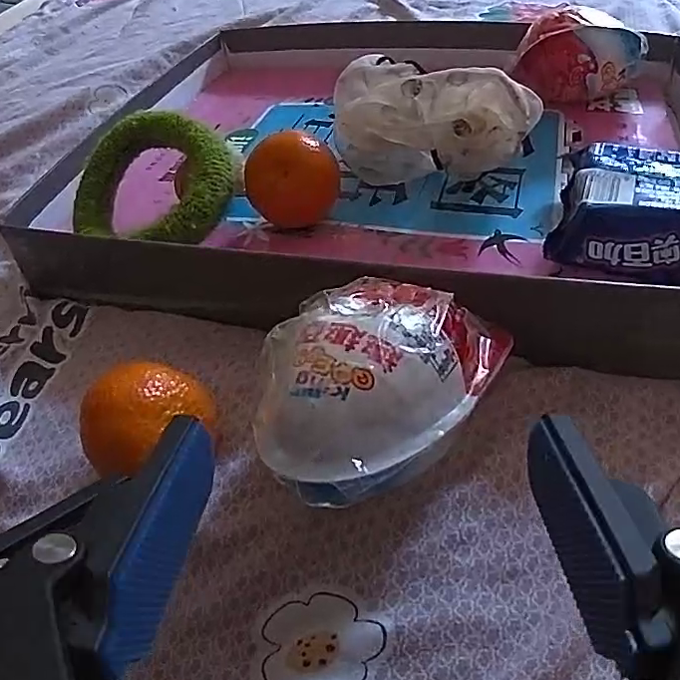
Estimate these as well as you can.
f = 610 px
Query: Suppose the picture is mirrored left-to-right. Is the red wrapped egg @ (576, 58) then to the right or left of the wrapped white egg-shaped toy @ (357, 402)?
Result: Left.
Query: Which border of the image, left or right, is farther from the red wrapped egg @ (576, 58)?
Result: Left.
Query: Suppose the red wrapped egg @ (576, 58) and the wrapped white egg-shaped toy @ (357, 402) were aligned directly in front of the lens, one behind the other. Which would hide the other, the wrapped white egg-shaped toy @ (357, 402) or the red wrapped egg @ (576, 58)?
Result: The wrapped white egg-shaped toy.
